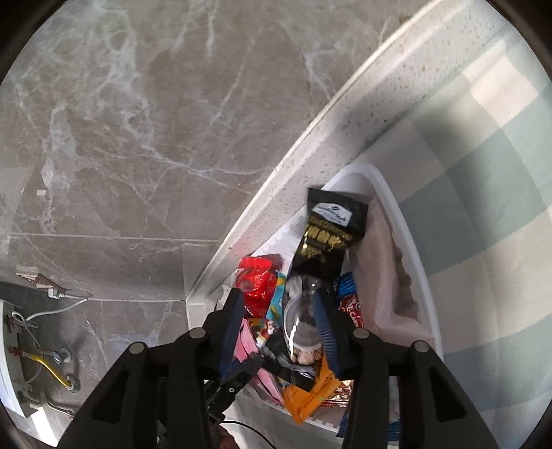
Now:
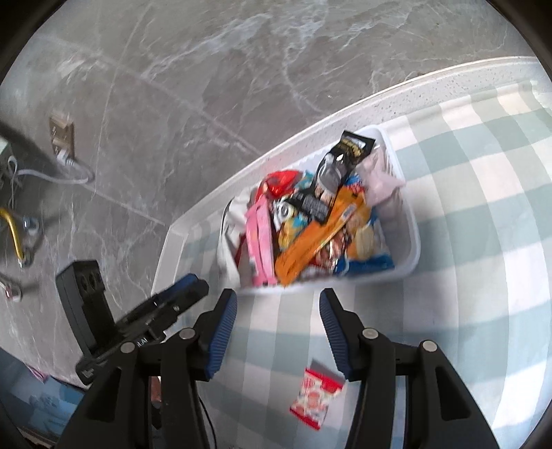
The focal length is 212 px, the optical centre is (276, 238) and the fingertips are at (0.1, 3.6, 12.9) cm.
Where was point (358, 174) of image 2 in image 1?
[350, 275]
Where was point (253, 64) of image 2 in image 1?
[113, 173]
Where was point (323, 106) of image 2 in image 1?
[254, 163]
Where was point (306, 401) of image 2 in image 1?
out of view
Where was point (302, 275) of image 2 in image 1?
[313, 415]
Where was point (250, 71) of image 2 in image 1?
[120, 181]
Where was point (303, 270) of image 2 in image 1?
[314, 411]
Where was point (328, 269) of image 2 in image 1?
[339, 405]
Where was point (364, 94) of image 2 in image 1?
[313, 110]
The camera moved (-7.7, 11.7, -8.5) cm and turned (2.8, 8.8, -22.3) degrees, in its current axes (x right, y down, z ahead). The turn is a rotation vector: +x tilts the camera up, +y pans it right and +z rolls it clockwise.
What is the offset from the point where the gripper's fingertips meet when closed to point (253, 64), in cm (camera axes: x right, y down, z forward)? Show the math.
In image 1: (113, 173)
Lens distortion: too large to triangulate
Estimated depth ≈ 18.1 cm
Right of the camera ≈ -2.7 cm
Down from the camera ≈ -19.9 cm
Offset = (right, down, depth) − fingertips = (-2.7, -19.9, 18.1) − (0.1, 3.6, 12.9) = (-2.8, -23.5, 5.2) cm
Between the fingers? no
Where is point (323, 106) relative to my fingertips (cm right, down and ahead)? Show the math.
In image 1: (254, 163)
Lens distortion: too large to triangulate
Estimated depth ≈ 22.7 cm
Right of the camera ≈ 6.0 cm
Down from the camera ≈ -16.9 cm
Offset = (right, down, depth) − fingertips = (6.0, -16.9, 22.7) − (0.1, 3.6, 12.9) = (5.9, -20.5, 9.8) cm
Between the fingers? no
